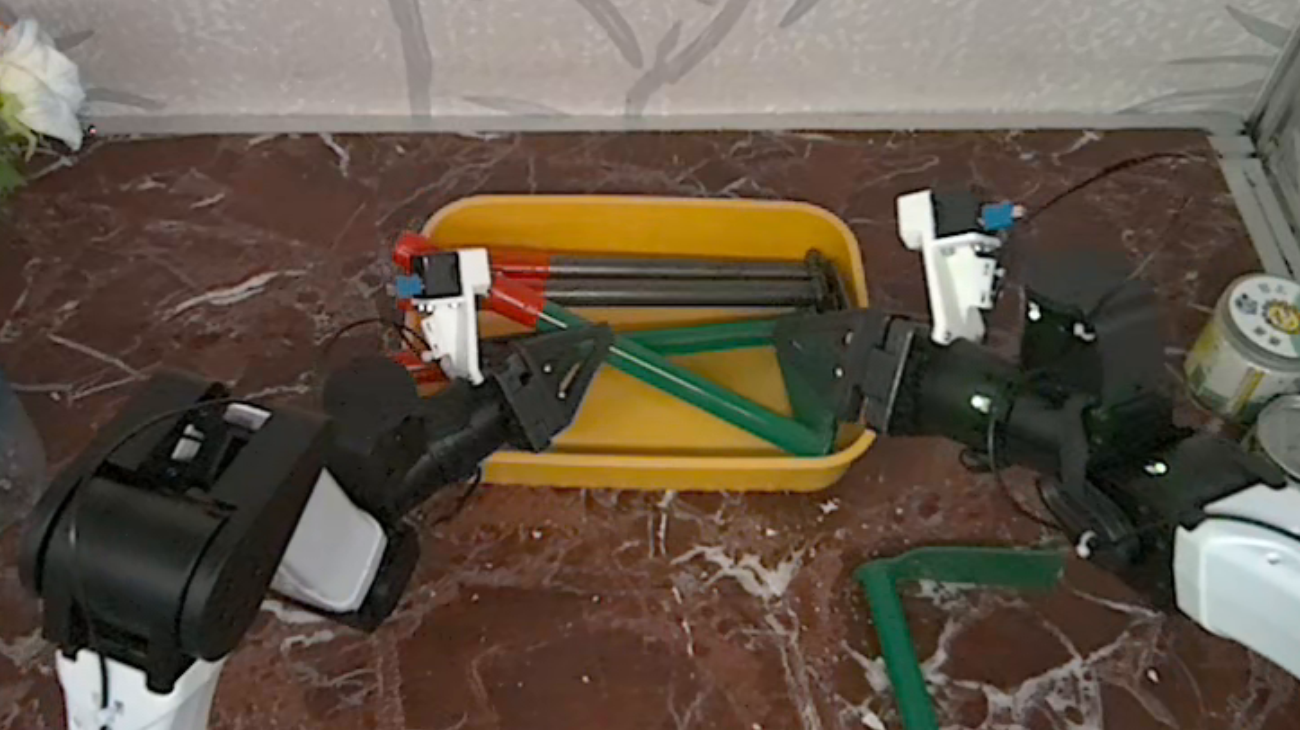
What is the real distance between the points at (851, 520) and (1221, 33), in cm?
59.9
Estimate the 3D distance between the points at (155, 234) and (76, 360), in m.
0.139
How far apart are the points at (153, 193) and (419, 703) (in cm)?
54.1
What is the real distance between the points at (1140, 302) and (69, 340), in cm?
82.5
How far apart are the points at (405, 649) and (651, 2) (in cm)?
58.9
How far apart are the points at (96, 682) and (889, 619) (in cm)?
53.8
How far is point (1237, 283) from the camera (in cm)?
101.2
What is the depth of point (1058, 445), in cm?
69.0
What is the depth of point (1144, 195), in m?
1.191
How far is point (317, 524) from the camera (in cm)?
69.6
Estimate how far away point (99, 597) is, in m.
0.561
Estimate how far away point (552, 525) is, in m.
0.978
